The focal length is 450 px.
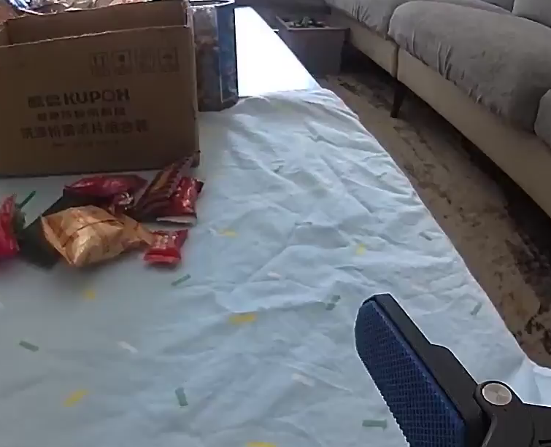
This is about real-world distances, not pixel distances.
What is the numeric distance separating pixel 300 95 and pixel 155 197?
292mm

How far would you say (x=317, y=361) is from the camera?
0.884ft

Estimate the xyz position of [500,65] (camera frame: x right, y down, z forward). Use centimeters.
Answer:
(51.2, -31.5, 85.9)

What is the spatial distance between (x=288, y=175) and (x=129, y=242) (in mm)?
179

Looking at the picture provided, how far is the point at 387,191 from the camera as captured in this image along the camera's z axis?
42.5 cm

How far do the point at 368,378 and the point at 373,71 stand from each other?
1822 mm

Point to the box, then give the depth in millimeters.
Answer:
(93, 109), 390 millimeters

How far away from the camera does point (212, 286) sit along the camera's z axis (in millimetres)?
319

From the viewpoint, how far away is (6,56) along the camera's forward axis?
338 mm

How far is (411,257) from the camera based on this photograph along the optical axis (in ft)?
1.142

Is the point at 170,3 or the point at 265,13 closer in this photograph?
the point at 170,3

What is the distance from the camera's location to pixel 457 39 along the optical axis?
100.3cm

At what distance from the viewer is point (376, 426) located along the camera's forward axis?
0.764 feet

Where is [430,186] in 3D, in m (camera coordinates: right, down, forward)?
(0.424, -0.088, 1.171)

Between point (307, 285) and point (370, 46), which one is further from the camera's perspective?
point (370, 46)

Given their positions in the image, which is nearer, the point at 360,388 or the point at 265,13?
the point at 360,388

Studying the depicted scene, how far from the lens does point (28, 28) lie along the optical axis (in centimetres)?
44.6

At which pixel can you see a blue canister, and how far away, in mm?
[214, 55], 529 mm

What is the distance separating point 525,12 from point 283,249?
5.109ft
